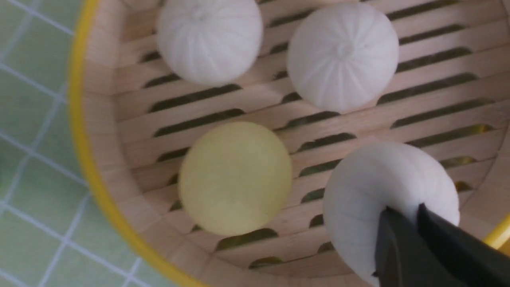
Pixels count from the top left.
Taking horizontal pixel position as a number rising toward the right, does the held bun near (378, 187) score higher than the yellow bun near (235, 177)?
A: no
B: yes

B

In a re-render with exponential distance fog, which would show stronger contrast, the yellow bun near (235, 177) or the held bun near (378, 187)?
A: the yellow bun
B: the held bun

B

In a swap of the held bun near (378, 187) and the yellow bun near (235, 177), is the held bun near (378, 187)'s trip across the image toward the left or right?
A: right
B: left

B

